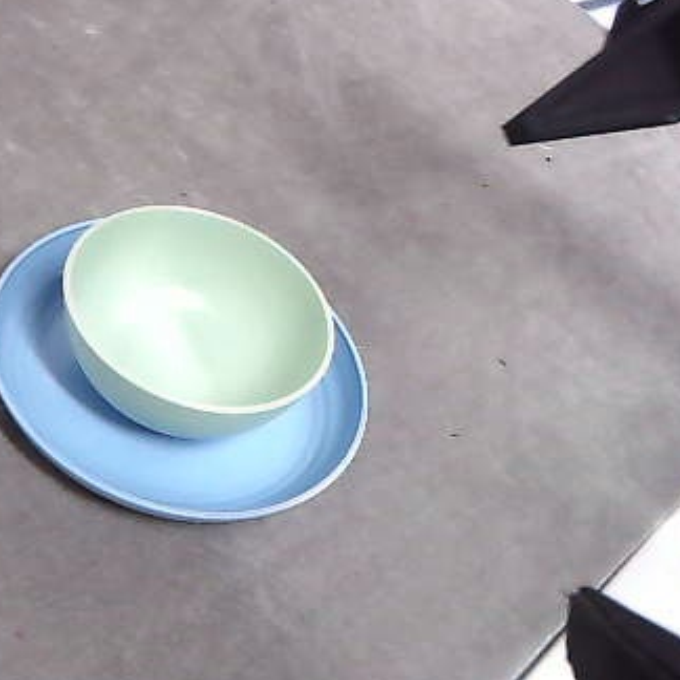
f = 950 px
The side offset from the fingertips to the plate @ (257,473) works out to two centimetres to the right.
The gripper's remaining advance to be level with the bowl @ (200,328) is forty centimetres.
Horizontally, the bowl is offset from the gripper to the left.
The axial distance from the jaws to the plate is thirty-two centimetres.
